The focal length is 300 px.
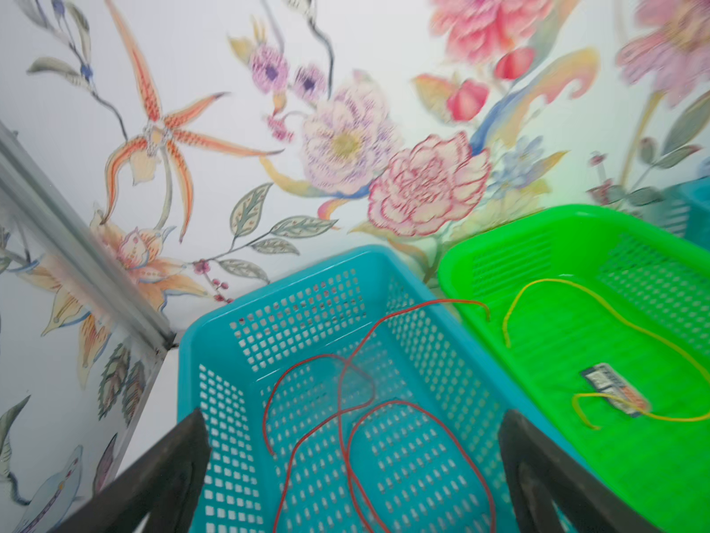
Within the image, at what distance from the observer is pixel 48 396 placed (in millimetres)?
346

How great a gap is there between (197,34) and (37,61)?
5.89 inches

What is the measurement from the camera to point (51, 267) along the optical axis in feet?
1.186

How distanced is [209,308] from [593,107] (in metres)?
0.571

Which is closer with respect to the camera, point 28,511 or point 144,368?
point 28,511

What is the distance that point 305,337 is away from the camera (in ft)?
1.309

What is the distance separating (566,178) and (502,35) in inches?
7.69

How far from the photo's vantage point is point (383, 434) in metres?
0.325

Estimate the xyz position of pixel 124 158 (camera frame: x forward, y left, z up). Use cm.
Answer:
(32.7, 25.5, 11.2)

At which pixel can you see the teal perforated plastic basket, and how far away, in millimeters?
[187, 391], 281 millimeters

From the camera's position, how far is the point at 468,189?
0.383 meters

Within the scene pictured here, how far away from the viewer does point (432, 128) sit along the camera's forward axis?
13.04 inches

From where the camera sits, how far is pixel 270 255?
1.392 feet

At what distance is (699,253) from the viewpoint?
31.0 centimetres

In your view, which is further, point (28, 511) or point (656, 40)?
point (28, 511)

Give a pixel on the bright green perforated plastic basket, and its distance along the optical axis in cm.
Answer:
[602, 217], 38.1 cm

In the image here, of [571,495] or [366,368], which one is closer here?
[571,495]

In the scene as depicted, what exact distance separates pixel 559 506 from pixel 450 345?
0.222 metres

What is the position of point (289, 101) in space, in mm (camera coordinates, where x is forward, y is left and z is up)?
(304, 68, 159)
